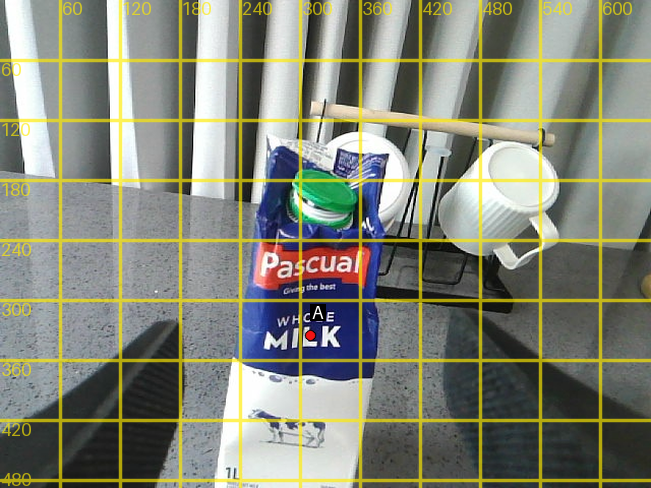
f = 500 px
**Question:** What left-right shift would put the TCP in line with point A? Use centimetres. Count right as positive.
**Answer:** -0.5

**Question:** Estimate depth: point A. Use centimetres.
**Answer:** 22.9

